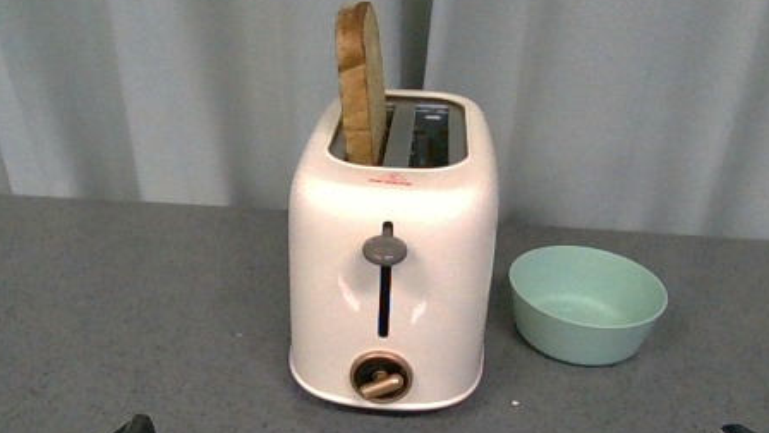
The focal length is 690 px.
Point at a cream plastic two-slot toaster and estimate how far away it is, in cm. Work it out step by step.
Location: (390, 239)
Opposite edges: (290, 250), (493, 250)
Apparent size = 493 - 290 = 203 px
Actual size ≈ 11.9 cm
Distance = focal length · actual size / apparent size = 690 · 11.9 / 203 = 40.4 cm
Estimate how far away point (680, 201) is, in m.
0.712
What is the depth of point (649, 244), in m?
0.701
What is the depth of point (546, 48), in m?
0.634
